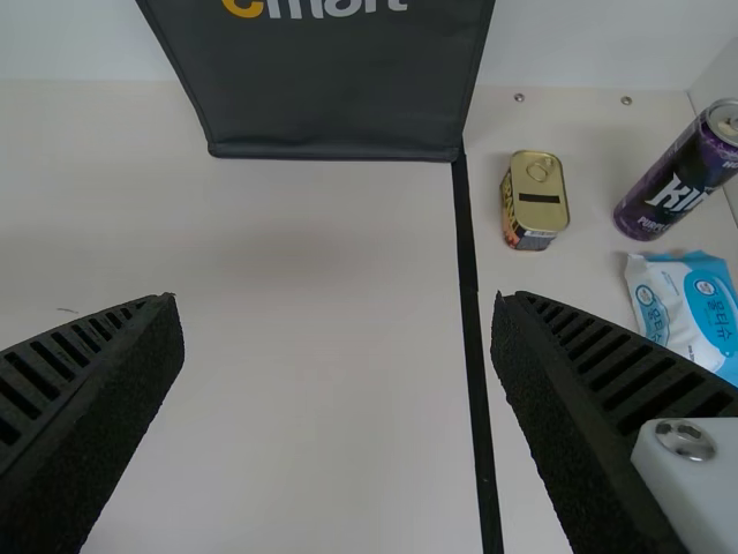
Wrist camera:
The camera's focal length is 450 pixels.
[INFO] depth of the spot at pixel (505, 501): 389 millimetres
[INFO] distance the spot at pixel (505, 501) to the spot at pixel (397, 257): 251 millimetres
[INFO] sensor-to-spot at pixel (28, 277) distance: 467 millimetres
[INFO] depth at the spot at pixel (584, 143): 560 millimetres
